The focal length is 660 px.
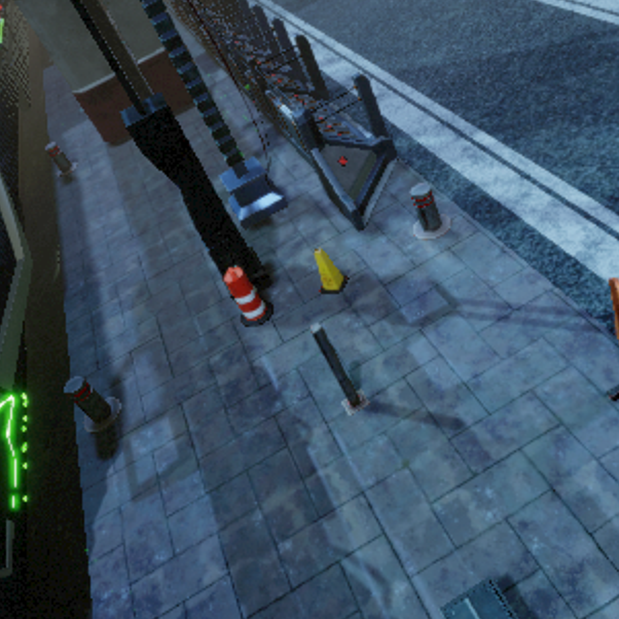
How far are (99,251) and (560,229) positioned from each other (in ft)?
21.8

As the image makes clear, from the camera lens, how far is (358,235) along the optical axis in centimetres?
797

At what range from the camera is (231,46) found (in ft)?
35.3

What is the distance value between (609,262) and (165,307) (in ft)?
17.1

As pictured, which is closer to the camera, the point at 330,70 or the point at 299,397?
the point at 299,397

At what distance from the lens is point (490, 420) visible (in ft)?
18.2

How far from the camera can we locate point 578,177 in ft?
23.7

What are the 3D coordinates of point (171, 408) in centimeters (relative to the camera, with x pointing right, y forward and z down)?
(-144, 711, 101)

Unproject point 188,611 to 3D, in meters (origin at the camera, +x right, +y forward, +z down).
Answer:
(-0.95, 5.44, 2.36)

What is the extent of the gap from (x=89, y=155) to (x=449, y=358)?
9453mm

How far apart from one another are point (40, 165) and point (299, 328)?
11.3 meters

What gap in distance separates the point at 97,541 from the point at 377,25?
33.6ft

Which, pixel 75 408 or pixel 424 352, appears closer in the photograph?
pixel 424 352

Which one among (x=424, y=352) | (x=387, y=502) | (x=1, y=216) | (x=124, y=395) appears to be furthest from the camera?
(x=1, y=216)

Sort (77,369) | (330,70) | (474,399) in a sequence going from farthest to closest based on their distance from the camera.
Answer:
(330,70), (77,369), (474,399)

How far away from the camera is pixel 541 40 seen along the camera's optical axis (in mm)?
9653

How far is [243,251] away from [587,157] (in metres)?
4.12

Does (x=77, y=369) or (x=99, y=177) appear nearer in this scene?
(x=77, y=369)

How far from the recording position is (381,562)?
5100mm

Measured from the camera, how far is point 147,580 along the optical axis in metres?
5.78

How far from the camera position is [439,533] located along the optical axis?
5078 millimetres

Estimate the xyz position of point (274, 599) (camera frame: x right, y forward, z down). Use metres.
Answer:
(-0.25, 5.23, 2.19)

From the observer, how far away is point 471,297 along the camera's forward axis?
6.59 meters
